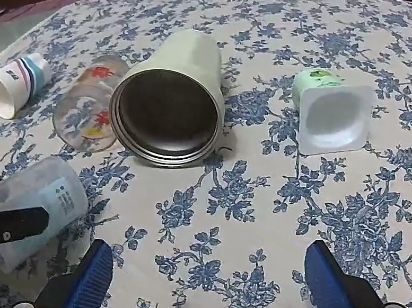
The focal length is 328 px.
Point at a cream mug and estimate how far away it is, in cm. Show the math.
Position in the image: (172, 108)
Edge pixels: (109, 104), (223, 95)
Size in pixels = sqrt((223 - 109)^2 + (104 - 95)^2) = 114 px
Real size ≈ 8.9 cm
Distance = focal length * real size / size in pixels = 328 * 8.9 / 114 = 25.6 cm
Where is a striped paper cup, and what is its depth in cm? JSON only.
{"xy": [14, 86], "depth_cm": 35.5}
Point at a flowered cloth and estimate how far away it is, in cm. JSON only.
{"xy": [395, 230], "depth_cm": 20.7}
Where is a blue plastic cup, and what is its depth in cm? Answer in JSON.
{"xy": [59, 198], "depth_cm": 21.1}
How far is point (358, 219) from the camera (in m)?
0.220
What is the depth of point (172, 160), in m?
0.279
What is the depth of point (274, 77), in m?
0.362
